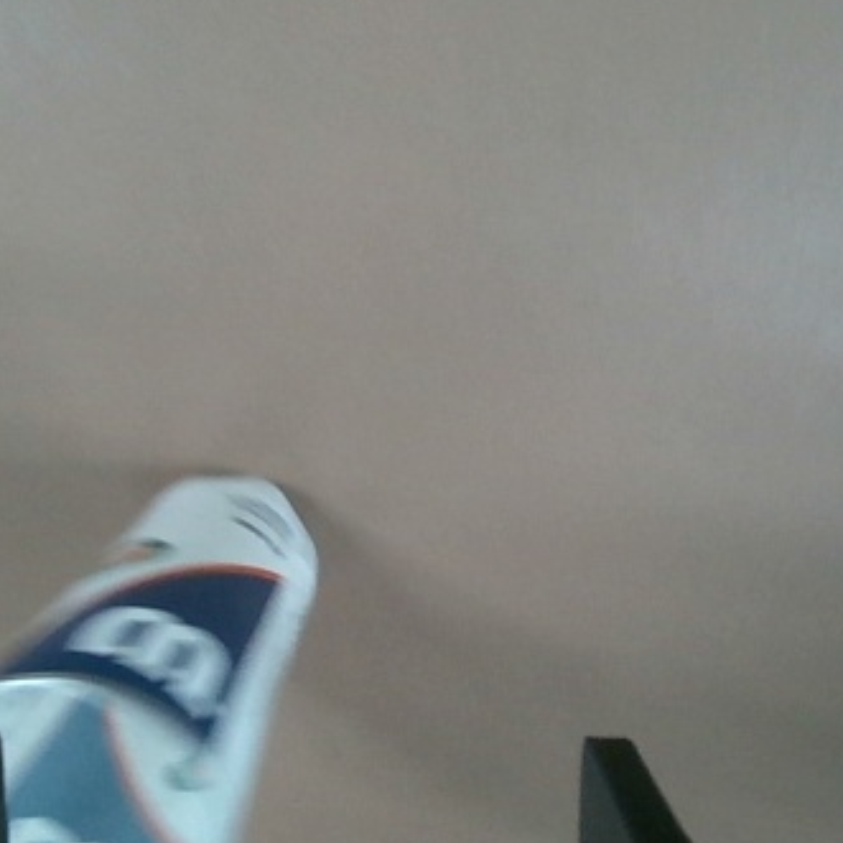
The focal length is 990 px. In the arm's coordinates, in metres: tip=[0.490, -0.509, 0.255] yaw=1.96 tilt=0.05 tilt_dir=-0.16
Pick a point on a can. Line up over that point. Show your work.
Can: at (128, 709)
Spot straight below the gripper: (346, 488)
Gap right in the image ≈ -0.042 m
Gap up in the image ≈ -0.009 m
Image right, in the arm's axes = (cos(yaw), sin(yaw)) = (cos(1.96), sin(1.96)) = (-0.379, 0.925)
Image up, in the arm's axes = (-sin(yaw), cos(yaw)) = (-0.925, -0.379)
Move = gap right × image right + gap up × image up = -0.042 × (-0.379, 0.925) + (-0.009) × (-0.925, -0.379) = (0.024, -0.035) m
Target = tip + move = (0.490, -0.509) + (0.024, -0.035) = (0.514, -0.544) m
Distance to move = √(0.024² + (-0.035)²) = 0.042 m
Lined up before the move (within 0.02 m)? 0.042 ≥ 0.02, so no
